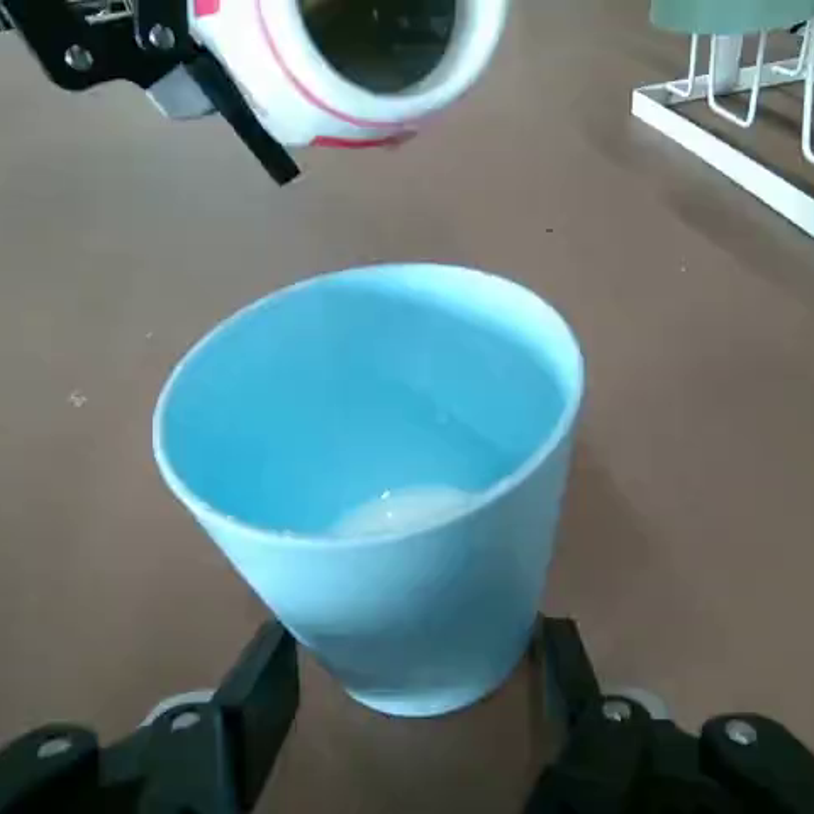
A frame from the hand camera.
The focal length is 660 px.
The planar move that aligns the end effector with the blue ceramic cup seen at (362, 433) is 0.015 m left and 0.048 m up.
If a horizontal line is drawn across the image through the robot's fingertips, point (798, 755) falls below it.
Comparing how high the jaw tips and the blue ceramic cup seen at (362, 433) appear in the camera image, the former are lower.
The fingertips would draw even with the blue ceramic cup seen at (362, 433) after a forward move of 0.011 m.
